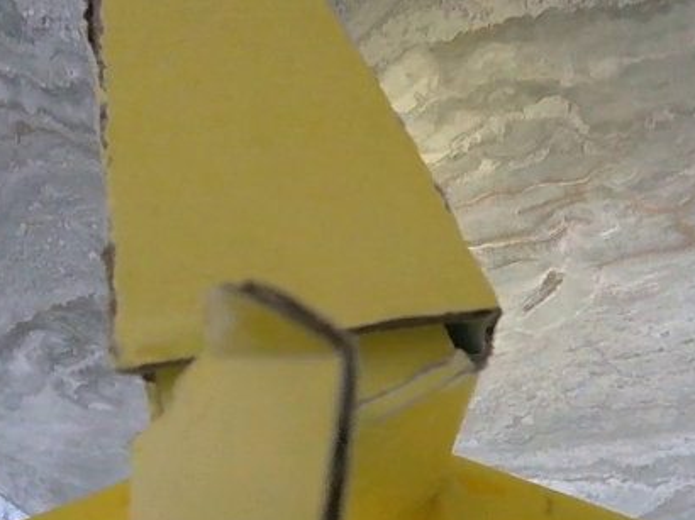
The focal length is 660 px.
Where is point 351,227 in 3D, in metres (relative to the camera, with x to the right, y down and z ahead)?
(0.000, -0.003, 0.063)

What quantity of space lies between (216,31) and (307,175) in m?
0.026

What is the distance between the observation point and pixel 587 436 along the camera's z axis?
11.40 inches

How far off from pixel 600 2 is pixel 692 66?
0.030 m

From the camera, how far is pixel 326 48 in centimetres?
8.0

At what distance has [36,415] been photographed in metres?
0.491

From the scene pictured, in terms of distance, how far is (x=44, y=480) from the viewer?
23.04 inches

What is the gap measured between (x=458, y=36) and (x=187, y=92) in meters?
0.138

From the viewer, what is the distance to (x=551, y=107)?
0.196 metres

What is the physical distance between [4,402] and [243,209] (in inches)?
20.34

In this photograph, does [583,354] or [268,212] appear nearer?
[268,212]

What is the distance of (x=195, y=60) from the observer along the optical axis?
0.074 meters

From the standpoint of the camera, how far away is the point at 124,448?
47.1 cm

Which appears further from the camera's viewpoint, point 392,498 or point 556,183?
point 556,183

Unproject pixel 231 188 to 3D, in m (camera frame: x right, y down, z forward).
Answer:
(-0.011, -0.007, 0.063)

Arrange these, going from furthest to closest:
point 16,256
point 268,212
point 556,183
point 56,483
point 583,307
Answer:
1. point 56,483
2. point 16,256
3. point 583,307
4. point 556,183
5. point 268,212

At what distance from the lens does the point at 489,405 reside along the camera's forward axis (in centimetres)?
29.8

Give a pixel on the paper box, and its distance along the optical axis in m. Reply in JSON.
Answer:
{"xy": [255, 122], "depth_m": 0.070}
